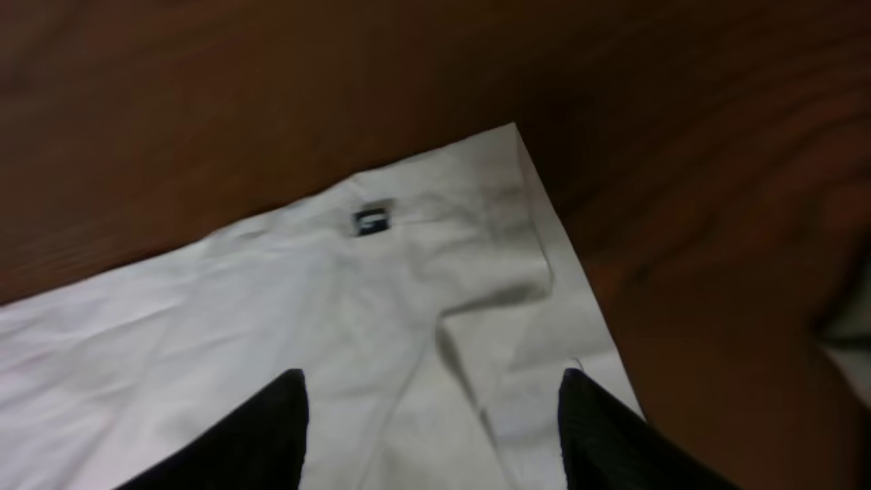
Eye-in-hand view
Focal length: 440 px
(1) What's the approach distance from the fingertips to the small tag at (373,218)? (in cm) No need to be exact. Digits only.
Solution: 13
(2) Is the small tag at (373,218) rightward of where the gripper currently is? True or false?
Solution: false
